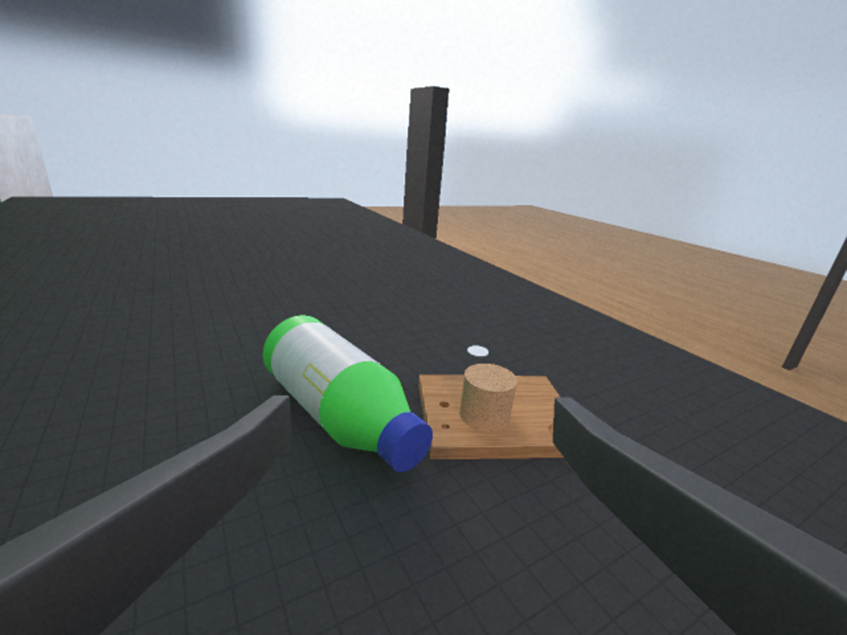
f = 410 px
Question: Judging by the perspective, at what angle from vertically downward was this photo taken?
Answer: 66 degrees

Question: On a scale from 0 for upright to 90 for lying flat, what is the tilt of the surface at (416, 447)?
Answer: 0 degrees

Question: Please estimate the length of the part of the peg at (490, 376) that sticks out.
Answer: 3.2 cm

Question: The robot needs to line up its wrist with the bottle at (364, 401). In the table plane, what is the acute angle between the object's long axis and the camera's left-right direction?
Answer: 48 degrees

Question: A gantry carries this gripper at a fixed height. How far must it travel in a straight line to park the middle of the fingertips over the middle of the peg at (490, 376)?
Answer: 12.9 cm

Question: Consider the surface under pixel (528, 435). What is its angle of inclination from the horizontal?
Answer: 0 degrees

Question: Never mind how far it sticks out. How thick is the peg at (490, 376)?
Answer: 3.5 cm

